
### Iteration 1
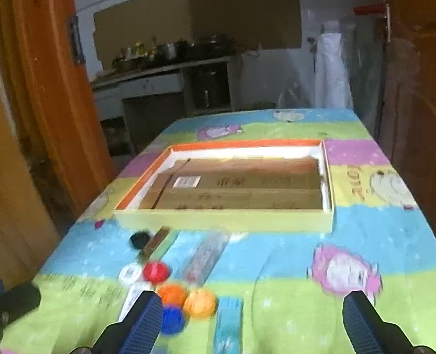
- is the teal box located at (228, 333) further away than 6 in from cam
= yes
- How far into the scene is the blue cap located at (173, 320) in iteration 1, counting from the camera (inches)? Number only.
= 9.7

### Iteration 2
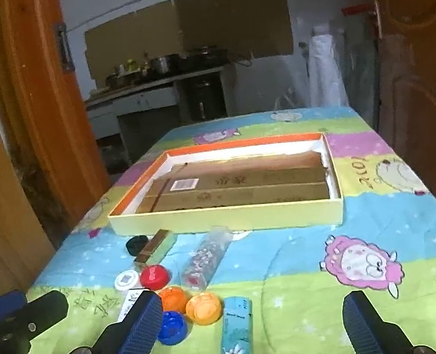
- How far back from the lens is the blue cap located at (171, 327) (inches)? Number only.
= 8.6
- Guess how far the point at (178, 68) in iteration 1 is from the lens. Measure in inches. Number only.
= 75.1
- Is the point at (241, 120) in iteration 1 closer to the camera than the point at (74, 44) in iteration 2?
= yes
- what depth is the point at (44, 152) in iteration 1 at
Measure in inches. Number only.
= 17.4
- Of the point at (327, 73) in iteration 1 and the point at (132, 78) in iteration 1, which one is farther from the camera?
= point at (132, 78) in iteration 1
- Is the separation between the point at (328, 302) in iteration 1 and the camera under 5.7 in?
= no
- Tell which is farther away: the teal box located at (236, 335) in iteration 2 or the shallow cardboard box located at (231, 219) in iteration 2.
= shallow cardboard box
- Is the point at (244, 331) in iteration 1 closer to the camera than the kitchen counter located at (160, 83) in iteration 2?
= yes
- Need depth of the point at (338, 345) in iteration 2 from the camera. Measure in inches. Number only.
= 6.9
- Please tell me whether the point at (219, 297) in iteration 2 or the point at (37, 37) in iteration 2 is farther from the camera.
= point at (37, 37) in iteration 2
